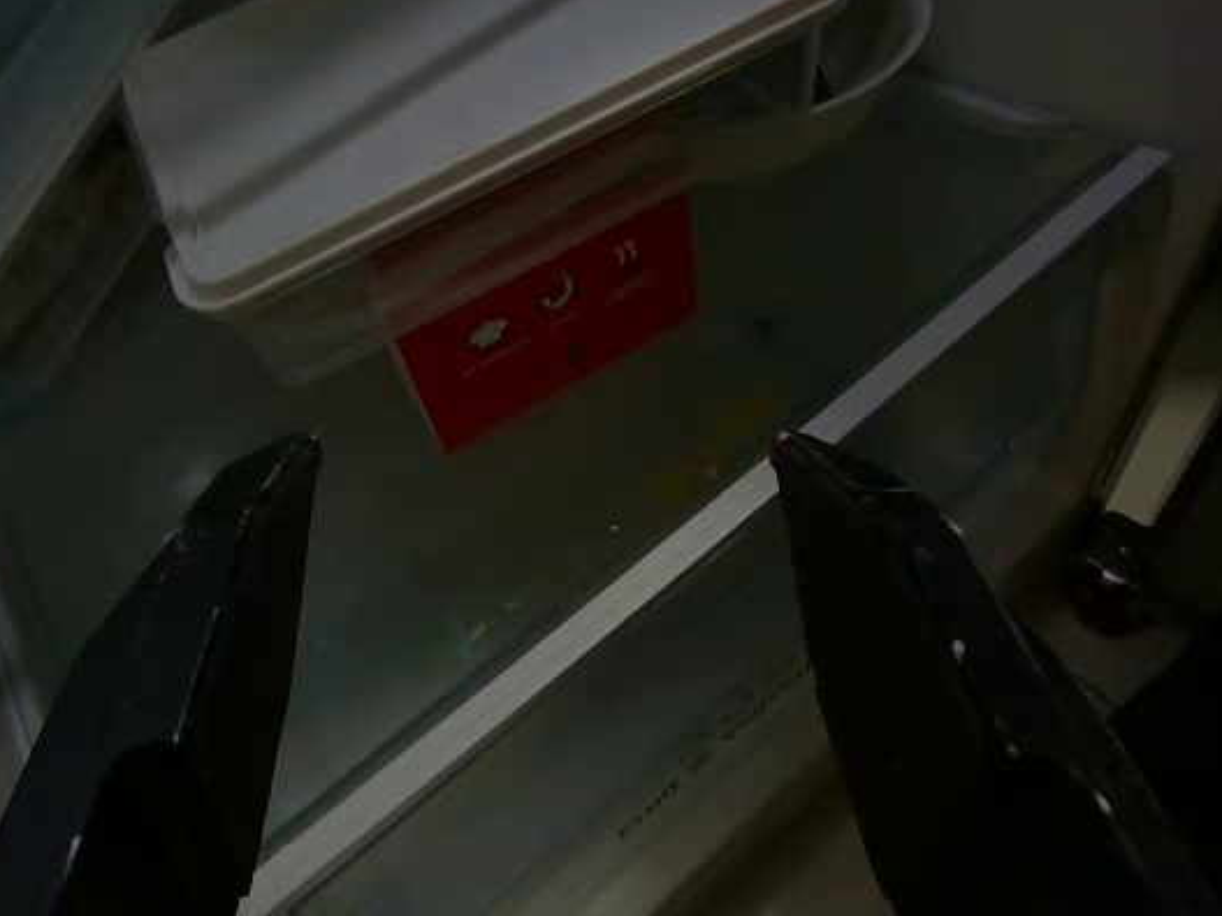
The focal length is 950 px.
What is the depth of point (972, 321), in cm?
33.4
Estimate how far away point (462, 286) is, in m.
0.28
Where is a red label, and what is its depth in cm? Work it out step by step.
Location: (555, 316)
Edges: (420, 397), (693, 257)
Size in the image = √((693 - 420)² + (397 - 257)²) = 307 px
Physical size ≈ 10.7 cm
Depth = focal length × physical size / size in the image = 950 × 10.7 / 307 = 33.1 cm
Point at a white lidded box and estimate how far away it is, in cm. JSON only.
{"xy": [471, 35], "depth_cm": 28.6}
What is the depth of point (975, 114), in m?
0.42
